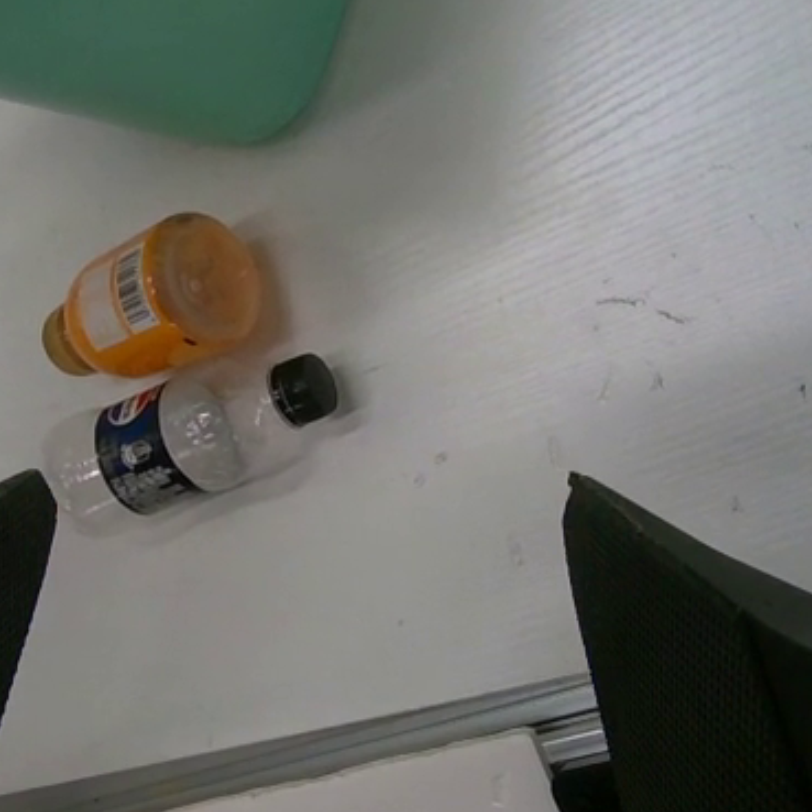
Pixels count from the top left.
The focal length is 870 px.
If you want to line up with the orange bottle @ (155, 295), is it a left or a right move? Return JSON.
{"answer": "left"}
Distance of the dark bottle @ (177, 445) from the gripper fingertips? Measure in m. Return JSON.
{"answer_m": 0.249}
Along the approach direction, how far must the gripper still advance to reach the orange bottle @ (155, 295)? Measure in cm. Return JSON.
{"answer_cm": 17.9}
